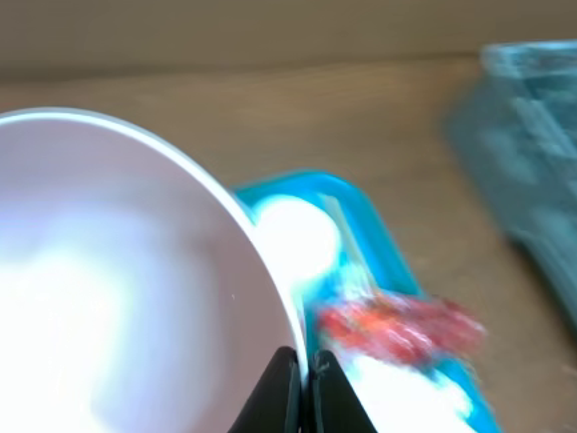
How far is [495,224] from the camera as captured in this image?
44.8cm

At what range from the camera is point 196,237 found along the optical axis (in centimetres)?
13.4

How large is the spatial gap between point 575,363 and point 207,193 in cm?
41.7

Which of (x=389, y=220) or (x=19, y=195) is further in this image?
(x=389, y=220)

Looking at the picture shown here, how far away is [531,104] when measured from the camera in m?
0.40

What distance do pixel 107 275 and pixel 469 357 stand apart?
332 mm

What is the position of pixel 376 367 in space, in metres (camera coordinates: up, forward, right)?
(-0.107, 0.305, 0.063)

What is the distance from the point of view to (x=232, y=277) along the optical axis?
13.5cm

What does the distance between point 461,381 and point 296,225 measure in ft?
0.63

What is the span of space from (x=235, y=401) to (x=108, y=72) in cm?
37.1

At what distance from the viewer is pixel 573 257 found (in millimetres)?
390

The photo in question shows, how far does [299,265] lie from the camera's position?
279 mm

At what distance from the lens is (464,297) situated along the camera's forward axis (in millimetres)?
396

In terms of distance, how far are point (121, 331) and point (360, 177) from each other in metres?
0.33

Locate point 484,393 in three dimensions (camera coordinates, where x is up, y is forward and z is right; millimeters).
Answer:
(-149, 356, 165)

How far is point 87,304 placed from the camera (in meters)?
0.14

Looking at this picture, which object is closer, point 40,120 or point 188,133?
point 40,120

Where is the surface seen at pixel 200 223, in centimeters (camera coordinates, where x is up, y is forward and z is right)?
(-0.2, 13.2, -2.6)

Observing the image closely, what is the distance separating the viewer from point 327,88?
48.5 centimetres

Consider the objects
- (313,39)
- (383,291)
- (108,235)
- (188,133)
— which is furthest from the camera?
(313,39)

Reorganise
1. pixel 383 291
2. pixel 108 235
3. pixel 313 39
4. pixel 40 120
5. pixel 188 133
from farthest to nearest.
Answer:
pixel 313 39, pixel 188 133, pixel 383 291, pixel 108 235, pixel 40 120

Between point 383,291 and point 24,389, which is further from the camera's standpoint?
point 383,291

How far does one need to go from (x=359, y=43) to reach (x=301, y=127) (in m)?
0.12
